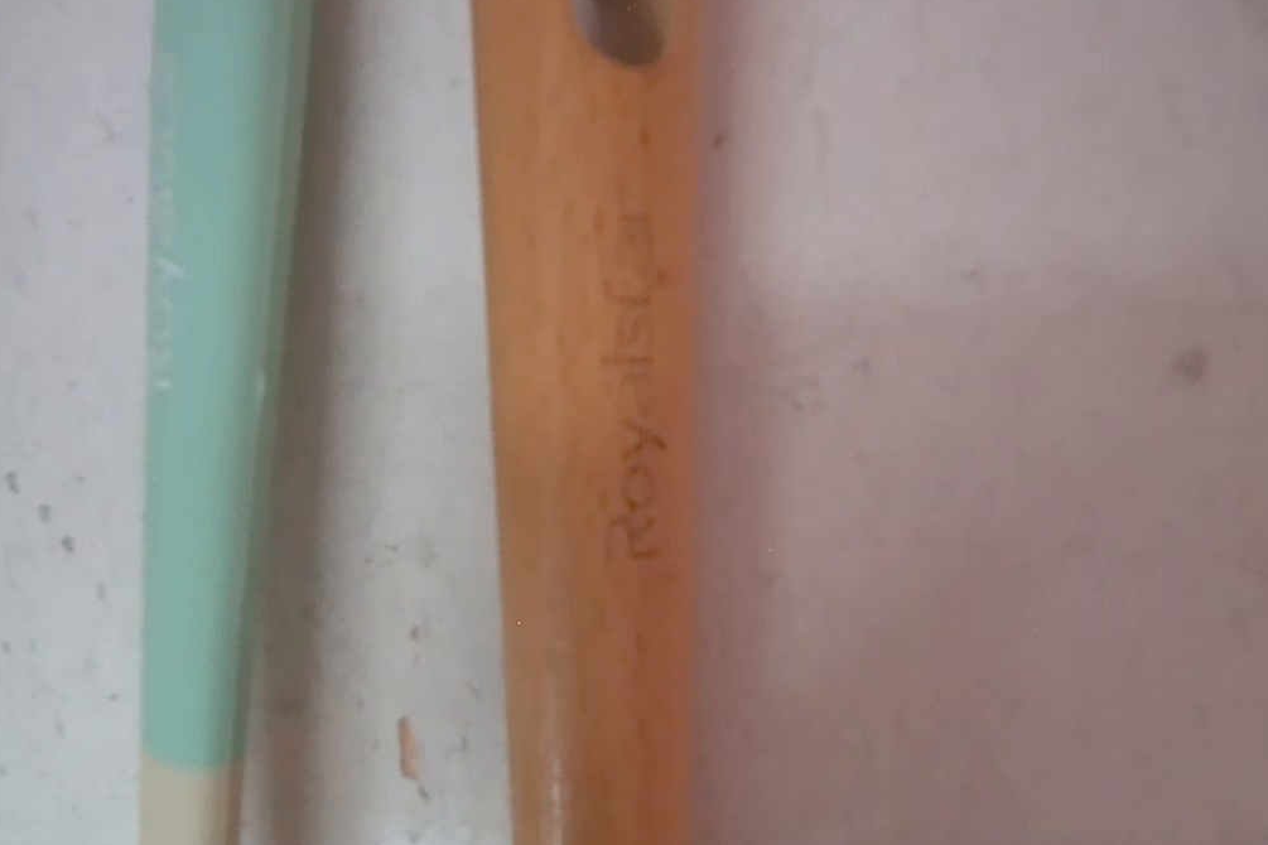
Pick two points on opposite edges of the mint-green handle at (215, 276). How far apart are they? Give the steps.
True span ≈ 1.4 cm
Endpoints: (149, 273), (287, 281)
Span in pixels = √((287 - 149)² + (281 - 273)²) = 138 px
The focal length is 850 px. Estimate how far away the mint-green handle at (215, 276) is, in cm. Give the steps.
Depth = focal length × true span / span in pixels = 850 × 1.4 / 138 = 8.6 cm
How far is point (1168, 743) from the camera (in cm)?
8.9
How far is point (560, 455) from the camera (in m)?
0.078
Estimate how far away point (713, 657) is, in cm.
9.6
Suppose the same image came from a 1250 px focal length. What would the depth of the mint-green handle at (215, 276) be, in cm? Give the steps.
Depth = focal length × true span / span in pixels = 1250 × 1.4 / 138 = 12.7 cm
